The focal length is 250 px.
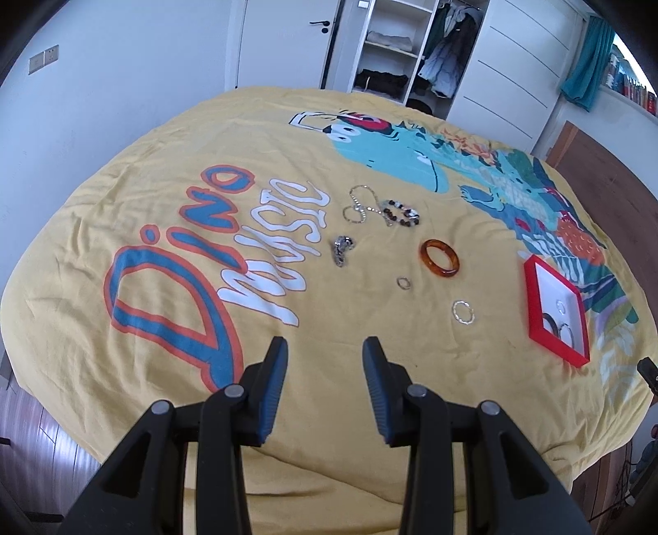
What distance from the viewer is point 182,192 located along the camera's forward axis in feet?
1.236

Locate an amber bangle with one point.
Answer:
(439, 258)

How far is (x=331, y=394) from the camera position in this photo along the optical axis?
23.3 centimetres

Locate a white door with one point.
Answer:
(288, 41)

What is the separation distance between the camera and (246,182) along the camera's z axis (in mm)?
413

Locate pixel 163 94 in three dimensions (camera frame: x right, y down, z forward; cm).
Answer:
(-109.9, -123.6, 109.4)

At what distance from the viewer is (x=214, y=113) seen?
0.647 m

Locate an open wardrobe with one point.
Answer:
[403,50]

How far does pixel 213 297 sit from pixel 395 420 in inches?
9.90

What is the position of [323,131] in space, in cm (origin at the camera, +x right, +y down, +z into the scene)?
(-0.6, -41.1, 62.5)

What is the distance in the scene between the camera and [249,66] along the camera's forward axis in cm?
154.8

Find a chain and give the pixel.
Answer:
(359, 206)

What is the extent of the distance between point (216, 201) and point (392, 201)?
0.320 m

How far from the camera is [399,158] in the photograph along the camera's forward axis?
1.984 feet

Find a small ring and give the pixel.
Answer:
(404, 283)

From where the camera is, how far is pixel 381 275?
0.349 m

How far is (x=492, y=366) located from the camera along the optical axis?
288 mm

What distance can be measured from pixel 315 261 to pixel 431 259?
19.0cm

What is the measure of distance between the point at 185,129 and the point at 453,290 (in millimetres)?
781

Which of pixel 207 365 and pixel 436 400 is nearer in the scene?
pixel 436 400

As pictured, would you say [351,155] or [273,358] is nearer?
[273,358]

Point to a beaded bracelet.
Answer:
(401, 214)

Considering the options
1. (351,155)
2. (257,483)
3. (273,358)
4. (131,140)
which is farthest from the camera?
(131,140)
